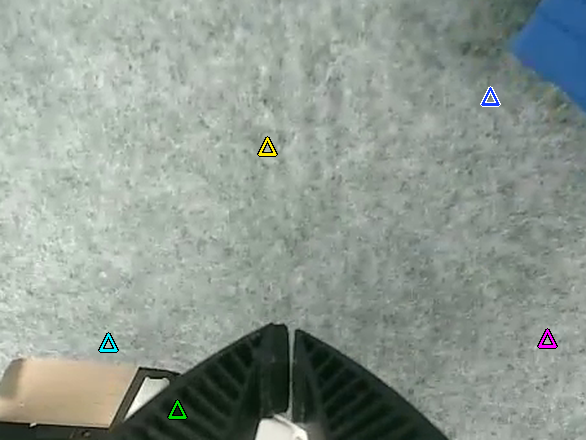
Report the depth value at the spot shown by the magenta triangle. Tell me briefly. 19.2 cm.
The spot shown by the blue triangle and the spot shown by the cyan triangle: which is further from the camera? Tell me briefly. The spot shown by the cyan triangle.
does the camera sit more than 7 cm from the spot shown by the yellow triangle yes
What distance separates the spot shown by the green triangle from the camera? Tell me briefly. Looks like 10.2 cm.
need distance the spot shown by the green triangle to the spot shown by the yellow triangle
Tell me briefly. Straight line: 9.2 cm.
